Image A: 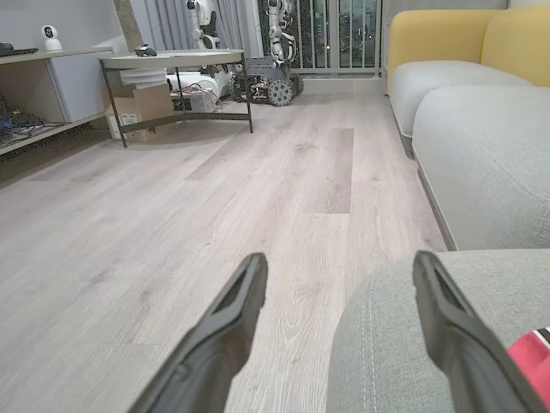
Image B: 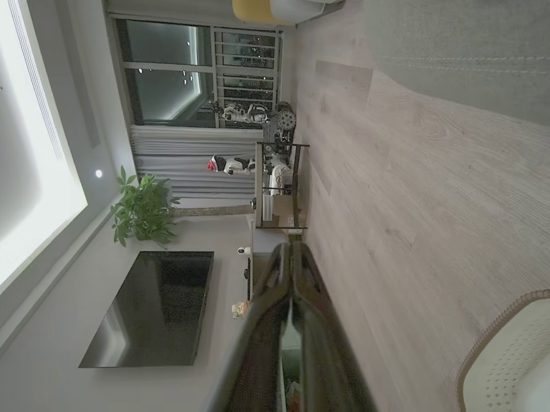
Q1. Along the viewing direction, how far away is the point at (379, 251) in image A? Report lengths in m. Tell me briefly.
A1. Estimated at 0.99 m.

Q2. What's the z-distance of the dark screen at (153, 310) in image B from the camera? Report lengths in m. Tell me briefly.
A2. Somewhere near 2.32 m.

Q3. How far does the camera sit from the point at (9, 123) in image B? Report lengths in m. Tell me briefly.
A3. It's roughly 2.72 m from the lens.

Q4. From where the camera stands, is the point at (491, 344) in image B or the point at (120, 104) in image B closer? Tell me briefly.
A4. Closer: the point at (491, 344) in image B

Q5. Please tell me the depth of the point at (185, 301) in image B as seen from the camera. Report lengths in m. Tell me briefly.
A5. 2.36 m, roughly.

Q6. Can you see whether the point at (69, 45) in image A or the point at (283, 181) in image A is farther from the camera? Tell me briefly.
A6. Looks like the point at (69, 45) in image A.

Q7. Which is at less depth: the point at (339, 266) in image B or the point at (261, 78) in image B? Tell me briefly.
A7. It looks like the point at (339, 266) in image B is nearer.

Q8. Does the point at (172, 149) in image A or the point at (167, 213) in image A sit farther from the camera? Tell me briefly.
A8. Looks like the point at (172, 149) in image A.

